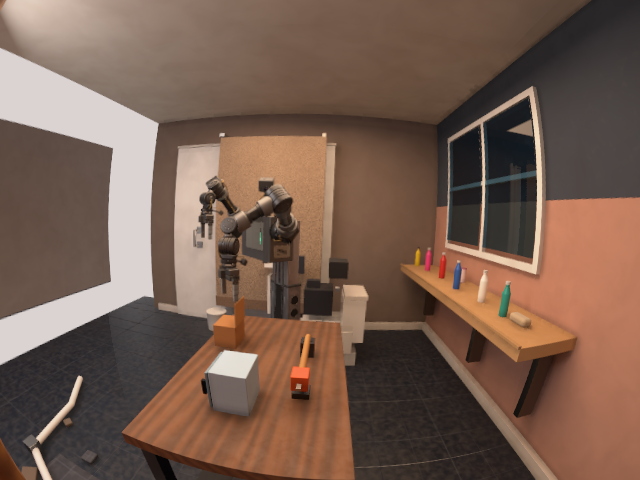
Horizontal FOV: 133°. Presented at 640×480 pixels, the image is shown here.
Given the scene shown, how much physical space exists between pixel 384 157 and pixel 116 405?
11.705ft

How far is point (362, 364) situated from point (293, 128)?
8.874 ft

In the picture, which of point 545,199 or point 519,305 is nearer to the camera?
point 545,199

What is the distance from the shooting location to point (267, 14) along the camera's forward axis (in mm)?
1258

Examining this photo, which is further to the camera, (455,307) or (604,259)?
(455,307)

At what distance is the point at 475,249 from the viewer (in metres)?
2.164

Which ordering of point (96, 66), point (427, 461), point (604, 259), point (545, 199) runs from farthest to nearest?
point (96, 66)
point (545, 199)
point (427, 461)
point (604, 259)

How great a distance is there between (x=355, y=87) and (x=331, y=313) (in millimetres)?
2109

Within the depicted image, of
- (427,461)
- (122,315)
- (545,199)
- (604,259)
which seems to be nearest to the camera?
(604,259)

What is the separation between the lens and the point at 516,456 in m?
1.009

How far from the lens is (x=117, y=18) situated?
0.981m

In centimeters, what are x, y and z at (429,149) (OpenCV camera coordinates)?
(134.2, -110.9, 307.2)

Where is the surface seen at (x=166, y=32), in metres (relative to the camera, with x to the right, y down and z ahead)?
(-1.036, -1.401, 1.282)

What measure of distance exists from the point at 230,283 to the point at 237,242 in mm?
2077

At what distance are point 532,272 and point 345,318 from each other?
1549 millimetres

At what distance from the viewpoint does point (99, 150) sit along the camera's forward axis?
3.721 metres

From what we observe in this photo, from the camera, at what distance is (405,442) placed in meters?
1.351

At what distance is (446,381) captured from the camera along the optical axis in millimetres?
2023

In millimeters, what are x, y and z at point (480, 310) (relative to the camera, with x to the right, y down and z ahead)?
(984, 432, 1455)

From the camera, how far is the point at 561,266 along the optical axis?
110.8 cm

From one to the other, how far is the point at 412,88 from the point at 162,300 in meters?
3.967

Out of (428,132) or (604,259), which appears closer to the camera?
(604,259)

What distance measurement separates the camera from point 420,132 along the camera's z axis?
10.029 ft
